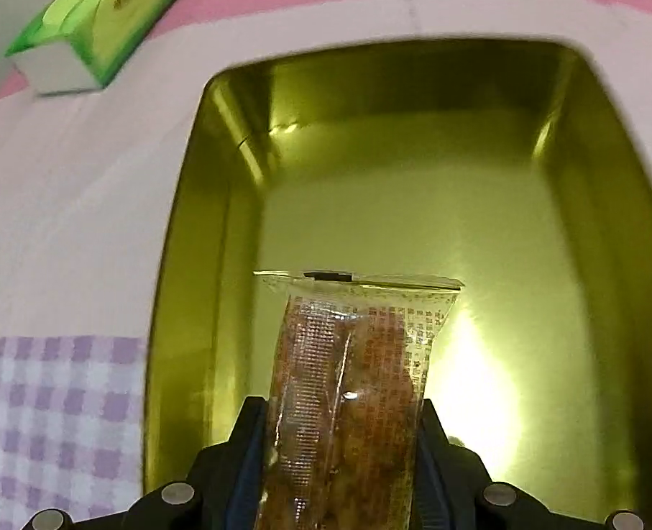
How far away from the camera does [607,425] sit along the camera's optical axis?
13.3cm

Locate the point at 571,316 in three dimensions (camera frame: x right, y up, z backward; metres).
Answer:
(0.097, -0.019, -0.154)

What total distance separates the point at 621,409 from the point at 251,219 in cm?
17.3

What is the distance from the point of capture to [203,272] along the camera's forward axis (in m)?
0.161

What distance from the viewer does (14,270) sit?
0.741 feet

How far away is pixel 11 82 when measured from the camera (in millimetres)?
346

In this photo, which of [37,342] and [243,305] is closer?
[243,305]

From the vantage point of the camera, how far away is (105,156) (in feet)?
0.814

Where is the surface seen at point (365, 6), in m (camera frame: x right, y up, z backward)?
(0.026, 0.178, -0.265)

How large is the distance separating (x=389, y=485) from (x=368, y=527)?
0.47 inches

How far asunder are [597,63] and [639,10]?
0.345ft

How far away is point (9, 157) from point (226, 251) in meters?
0.255

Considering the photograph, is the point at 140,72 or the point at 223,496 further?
the point at 140,72

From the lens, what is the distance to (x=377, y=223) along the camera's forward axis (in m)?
0.187

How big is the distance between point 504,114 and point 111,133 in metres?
0.238

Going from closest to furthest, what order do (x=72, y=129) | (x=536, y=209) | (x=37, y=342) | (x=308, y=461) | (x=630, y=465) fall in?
(x=308, y=461), (x=630, y=465), (x=536, y=209), (x=37, y=342), (x=72, y=129)

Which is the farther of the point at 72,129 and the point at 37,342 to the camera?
the point at 72,129

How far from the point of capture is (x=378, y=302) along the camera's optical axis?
0.109 metres

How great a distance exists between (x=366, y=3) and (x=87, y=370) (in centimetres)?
28.4

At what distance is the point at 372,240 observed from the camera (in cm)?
18.4

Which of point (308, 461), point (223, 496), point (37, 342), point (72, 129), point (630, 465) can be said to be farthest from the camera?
point (72, 129)

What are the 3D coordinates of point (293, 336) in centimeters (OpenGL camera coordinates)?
(-0.8, -1.8, -10.9)

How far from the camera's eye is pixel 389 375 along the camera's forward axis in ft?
0.337
